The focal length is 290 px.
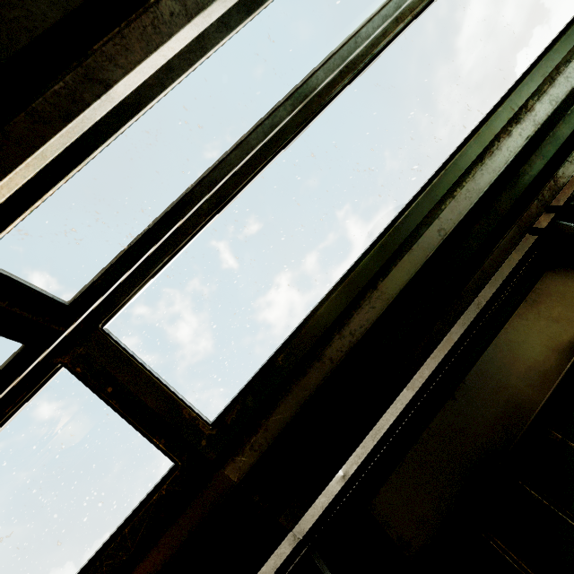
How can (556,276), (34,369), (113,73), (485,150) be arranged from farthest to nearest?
(485,150)
(556,276)
(34,369)
(113,73)

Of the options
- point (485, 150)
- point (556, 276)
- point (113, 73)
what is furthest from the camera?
point (485, 150)

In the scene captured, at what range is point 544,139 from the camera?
1.44 meters

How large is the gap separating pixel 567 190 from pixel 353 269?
1.19 metres

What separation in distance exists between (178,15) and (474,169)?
4.48 ft

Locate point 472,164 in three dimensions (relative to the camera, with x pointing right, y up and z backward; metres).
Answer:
(0.89, 0.59, -1.38)

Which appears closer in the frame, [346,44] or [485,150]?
[346,44]

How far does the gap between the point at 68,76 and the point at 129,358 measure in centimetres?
93

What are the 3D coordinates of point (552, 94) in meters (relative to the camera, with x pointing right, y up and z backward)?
(1.36, 0.98, -1.47)

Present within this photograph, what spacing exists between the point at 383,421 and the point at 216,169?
1275 mm

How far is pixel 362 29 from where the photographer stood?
1.31 metres

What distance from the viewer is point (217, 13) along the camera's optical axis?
3.15 ft

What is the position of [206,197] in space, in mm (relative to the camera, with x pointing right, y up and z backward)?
(-338, 376, -1209)

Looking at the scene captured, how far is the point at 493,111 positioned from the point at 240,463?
2.00m

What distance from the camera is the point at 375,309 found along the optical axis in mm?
1269

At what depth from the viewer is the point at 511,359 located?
1.20 metres

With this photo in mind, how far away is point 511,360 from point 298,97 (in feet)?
4.76

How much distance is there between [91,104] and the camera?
2.85 feet

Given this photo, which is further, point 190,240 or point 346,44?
point 346,44

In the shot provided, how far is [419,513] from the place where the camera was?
1069mm

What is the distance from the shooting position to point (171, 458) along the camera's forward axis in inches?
44.3

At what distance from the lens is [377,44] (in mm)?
1363

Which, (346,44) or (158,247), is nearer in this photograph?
(158,247)
